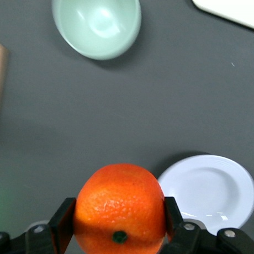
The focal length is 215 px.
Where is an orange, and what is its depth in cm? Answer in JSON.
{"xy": [120, 212], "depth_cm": 12.6}
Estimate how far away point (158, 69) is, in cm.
41.2
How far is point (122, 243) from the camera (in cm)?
12.4
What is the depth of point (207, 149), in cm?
45.9
